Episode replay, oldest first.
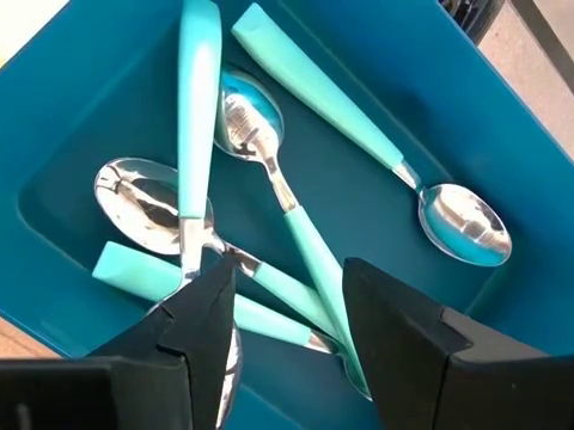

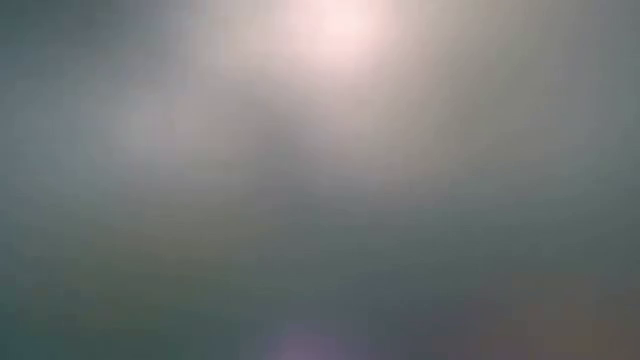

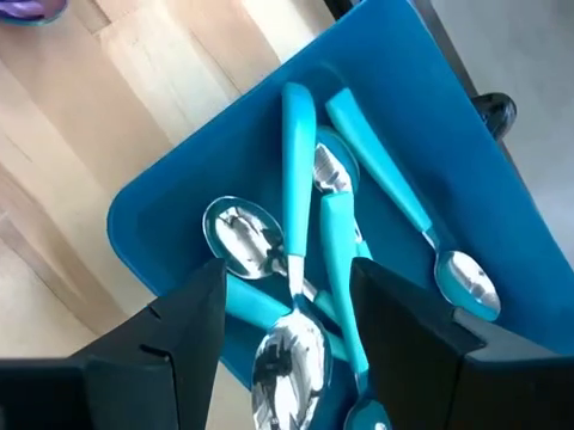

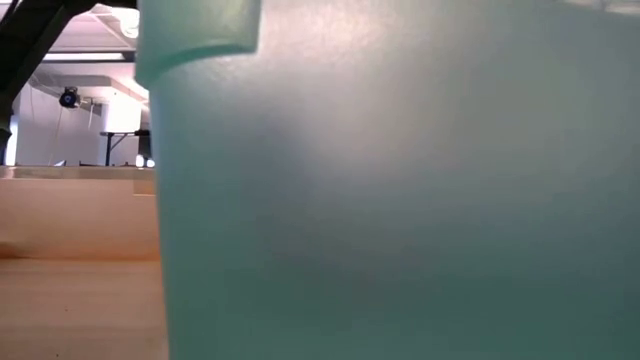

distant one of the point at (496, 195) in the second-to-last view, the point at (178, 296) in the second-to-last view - The point at (496, 195) in the second-to-last view.
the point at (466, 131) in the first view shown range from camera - 8.0 in.
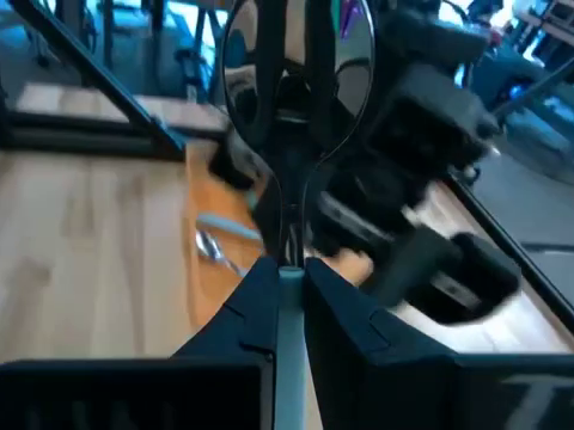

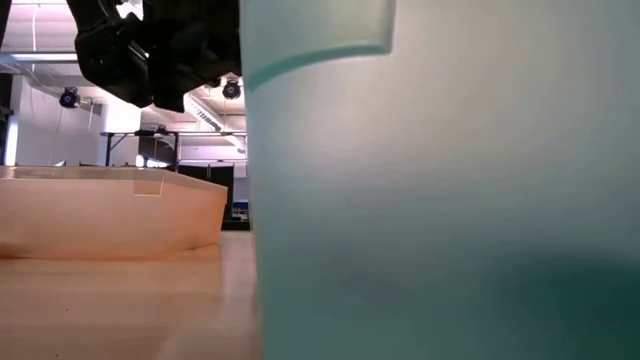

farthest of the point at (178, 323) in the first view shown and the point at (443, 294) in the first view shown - The point at (443, 294) in the first view shown.
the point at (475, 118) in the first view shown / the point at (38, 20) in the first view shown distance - 8.2 in.
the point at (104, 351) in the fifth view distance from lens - 13.3 in.
